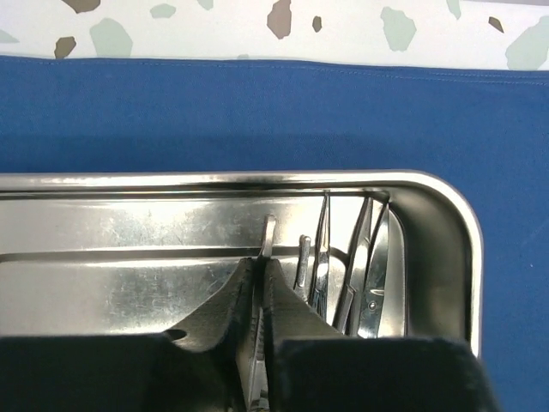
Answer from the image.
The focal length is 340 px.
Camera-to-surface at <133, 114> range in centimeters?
14.7 centimeters, roughly.
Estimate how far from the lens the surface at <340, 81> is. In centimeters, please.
Close to 15.5 centimeters.
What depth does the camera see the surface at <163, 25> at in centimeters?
Depth: 15.6 centimeters.
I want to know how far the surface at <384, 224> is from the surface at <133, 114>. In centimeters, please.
Straight line: 12.5 centimeters.
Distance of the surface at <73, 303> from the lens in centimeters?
Somewhere near 15.2 centimeters.
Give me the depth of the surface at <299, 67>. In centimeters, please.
Somewhere near 15.3 centimeters.
